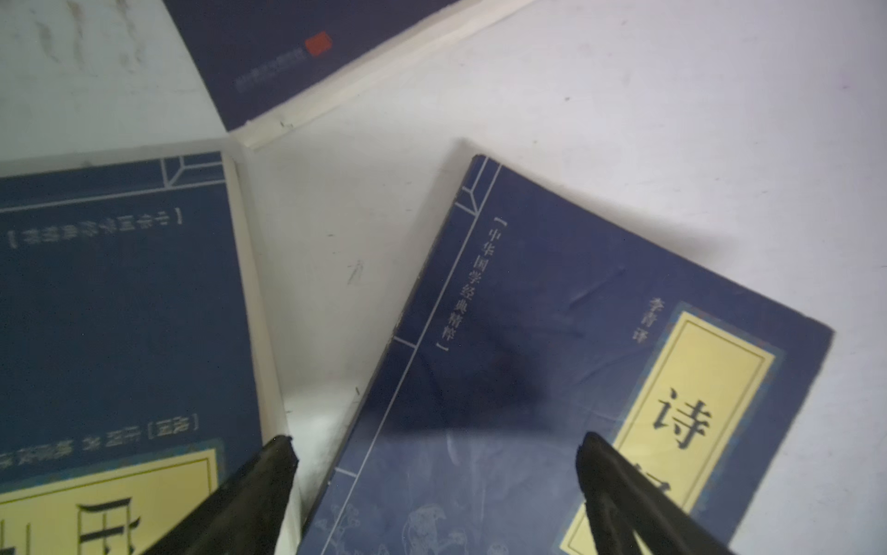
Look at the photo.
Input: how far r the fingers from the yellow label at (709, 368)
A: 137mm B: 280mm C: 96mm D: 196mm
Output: C
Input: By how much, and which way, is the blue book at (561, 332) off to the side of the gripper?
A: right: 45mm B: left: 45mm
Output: A
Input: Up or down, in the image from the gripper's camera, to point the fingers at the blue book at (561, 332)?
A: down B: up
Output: B
